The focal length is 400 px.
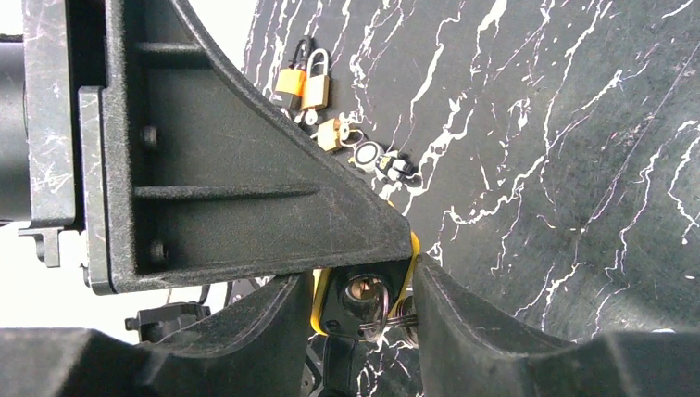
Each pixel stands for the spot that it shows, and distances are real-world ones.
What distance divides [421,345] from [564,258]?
0.16 m

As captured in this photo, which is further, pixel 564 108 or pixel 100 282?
pixel 564 108

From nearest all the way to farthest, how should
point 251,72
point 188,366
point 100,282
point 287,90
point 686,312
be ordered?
point 188,366 < point 100,282 < point 686,312 < point 287,90 < point 251,72

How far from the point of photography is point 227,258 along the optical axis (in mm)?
112

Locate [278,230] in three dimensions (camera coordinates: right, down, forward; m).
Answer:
(-0.021, 0.009, 0.117)

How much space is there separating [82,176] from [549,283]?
0.787 feet

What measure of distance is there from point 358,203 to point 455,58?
224mm

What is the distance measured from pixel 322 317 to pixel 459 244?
174 mm

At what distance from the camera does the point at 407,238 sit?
128mm

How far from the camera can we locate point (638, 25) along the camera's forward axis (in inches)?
8.44

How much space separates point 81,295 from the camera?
0.64 metres

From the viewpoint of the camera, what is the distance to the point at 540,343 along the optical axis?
0.227 ft

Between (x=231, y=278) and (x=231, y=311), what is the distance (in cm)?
1.6

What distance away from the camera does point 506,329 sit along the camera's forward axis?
0.253ft

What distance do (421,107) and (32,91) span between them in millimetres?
266

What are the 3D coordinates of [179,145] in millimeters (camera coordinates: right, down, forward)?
(-47, -14, 112)

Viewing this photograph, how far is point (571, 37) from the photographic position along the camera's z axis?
24.1 cm

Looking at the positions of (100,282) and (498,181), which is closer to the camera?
(100,282)

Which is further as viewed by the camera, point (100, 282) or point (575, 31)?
point (575, 31)

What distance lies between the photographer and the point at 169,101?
112mm

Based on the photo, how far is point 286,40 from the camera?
1.620 feet

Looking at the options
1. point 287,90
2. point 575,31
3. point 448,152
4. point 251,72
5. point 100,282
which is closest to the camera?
point 100,282

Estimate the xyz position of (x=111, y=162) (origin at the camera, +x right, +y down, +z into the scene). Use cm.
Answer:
(-5.6, -0.8, 9.7)
